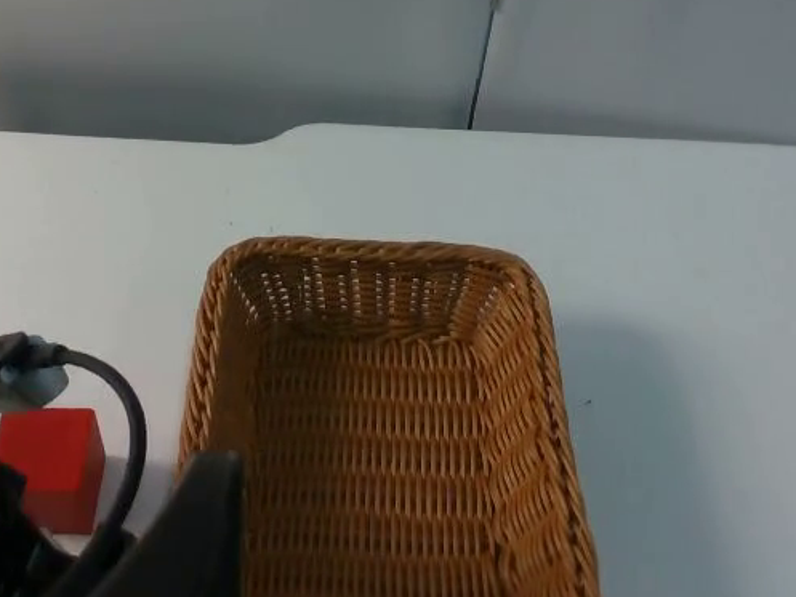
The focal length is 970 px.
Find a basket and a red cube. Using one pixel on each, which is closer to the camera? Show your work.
Basket: at (377, 376), depth ≈ 60.1 cm
Red cube: at (50, 444), depth ≈ 51.5 cm
Depths: 51.5 < 60.1
Closer: red cube
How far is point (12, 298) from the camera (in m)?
0.648
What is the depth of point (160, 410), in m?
0.589
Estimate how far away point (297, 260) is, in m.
0.594
